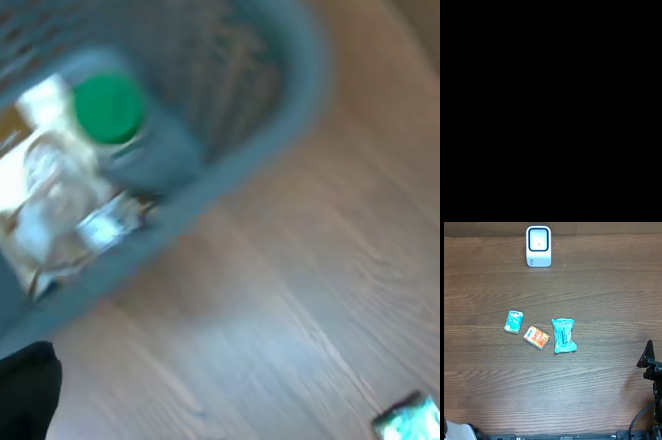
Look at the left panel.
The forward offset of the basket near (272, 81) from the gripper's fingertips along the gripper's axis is 22 centimetres.
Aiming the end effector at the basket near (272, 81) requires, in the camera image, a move up.
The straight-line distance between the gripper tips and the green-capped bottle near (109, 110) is 35 centimetres.
